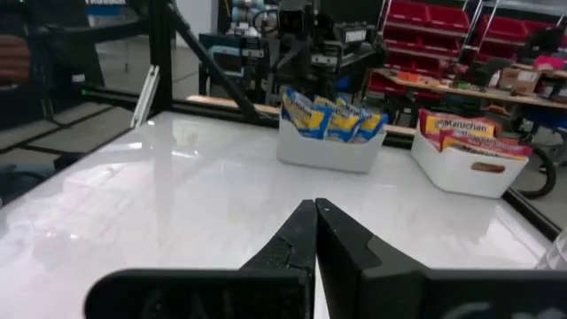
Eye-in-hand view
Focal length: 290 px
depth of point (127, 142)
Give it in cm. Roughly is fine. It's 51cm away.
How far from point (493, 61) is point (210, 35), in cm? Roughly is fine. Roughly 306cm in a straight line.
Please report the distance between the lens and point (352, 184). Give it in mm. Somewhere near 491mm.
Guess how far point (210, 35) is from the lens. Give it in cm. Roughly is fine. The depth is 251cm.
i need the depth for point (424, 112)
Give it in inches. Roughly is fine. Estimated at 24in.
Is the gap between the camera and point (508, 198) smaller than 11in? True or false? false
